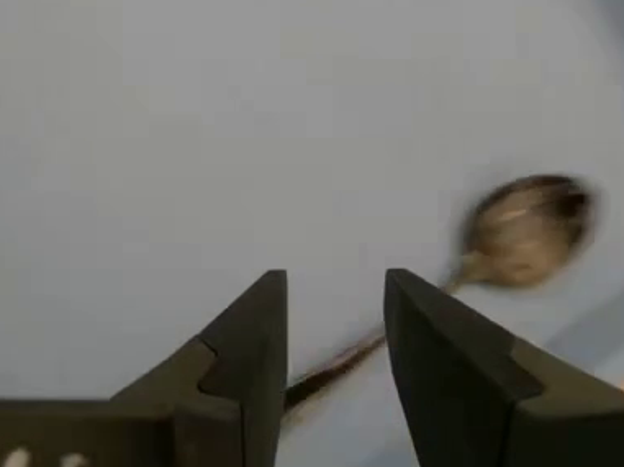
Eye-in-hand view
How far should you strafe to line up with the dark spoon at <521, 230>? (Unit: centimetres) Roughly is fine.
right by 8
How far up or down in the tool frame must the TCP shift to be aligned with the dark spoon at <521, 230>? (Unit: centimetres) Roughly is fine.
down by 3
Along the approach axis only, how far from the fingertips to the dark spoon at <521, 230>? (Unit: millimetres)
90
